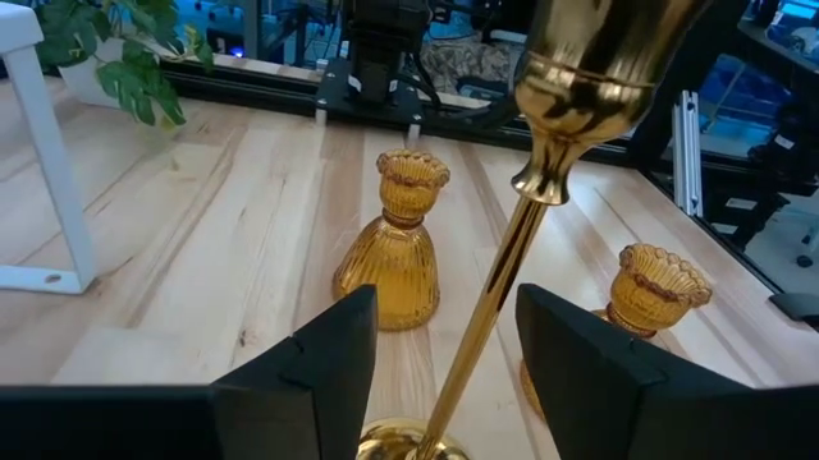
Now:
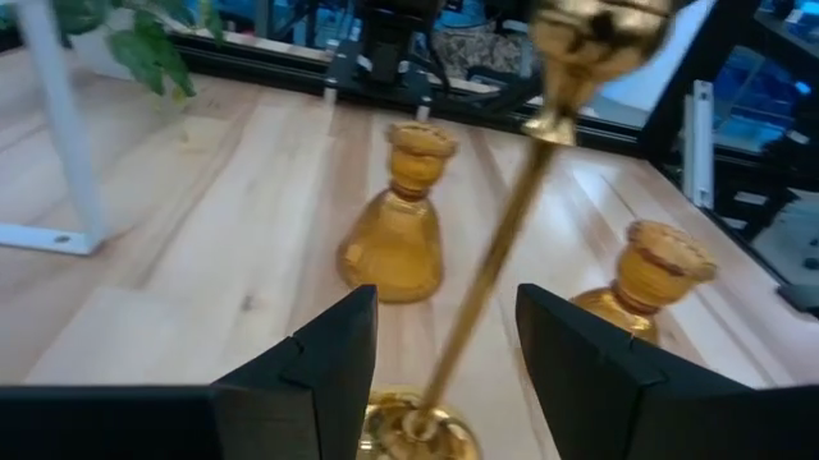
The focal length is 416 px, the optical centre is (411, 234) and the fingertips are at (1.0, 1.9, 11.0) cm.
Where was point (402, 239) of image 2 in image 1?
[396, 267]
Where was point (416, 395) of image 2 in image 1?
[416, 429]
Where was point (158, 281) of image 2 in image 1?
[151, 319]
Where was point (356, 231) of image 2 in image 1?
[350, 260]
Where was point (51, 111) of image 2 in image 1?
[37, 144]
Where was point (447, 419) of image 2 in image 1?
[446, 450]
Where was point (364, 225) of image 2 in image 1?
[358, 254]
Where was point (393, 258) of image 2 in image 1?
[388, 286]
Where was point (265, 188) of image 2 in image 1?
[258, 216]
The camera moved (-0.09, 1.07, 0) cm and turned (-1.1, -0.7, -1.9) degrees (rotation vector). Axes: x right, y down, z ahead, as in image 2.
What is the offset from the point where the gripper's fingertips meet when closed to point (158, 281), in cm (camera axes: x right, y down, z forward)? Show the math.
Same point in image 1: (151, 319)
Lens distortion: small
Without the rotation = (151, 319) rotated by (1.1, 0.7, 1.9) degrees = (156, 302)
Disparity in y = 302 - 281 = 21 px
Pixels from centre = 302 - 234 = 68 px
Depth = (focal length * move down - pixels from centre * move ahead) / disparity = (416 * 1.07 - 68 * 0) / 21 = (445.12 - 0) / 21 = 445.12 / 21 = 21.2 cm
Right of the camera: about -13.1 cm
Down from the camera: about 2.5 cm
Offset = (right, down, depth) - fingertips = (-13.1, 2.5, 21.2) - (1.0, 1.9, 11.0) = (-14.1, 0.6, 10.2) cm
Between the fingers? no
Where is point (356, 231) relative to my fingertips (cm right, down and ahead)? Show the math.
Same point in image 1: (350, 260)
Lens distortion: small
Without the rotation = (350, 260) rotated by (1.1, 0.7, 1.9) degrees = (355, 250)
Disparity in y = 250 - 231 = 19 px
Pixels from centre = 250 - 234 = 16 px
Depth = (focal length * move down - pixels from centre * move ahead) / disparity = (416 * 1.07 - 16 * 0) / 19 = (445.12 - 0) / 19 = 445.12 / 19 = 23.4 cm
Right of the camera = (x - centre x) * depth / focal length = (356 - 411) * 23.4 / 416 = -3.1 cm
Down from the camera = (y - centre y) * depth / focal length = (231 - 234) * 23.4 / 416 = -0.2 cm
Offset = (right, down, depth) - fingertips = (-3.1, -0.2, 23.4) - (1.0, 1.9, 11.0) = (-4.1, -2.1, 12.4) cm
Between the fingers? no
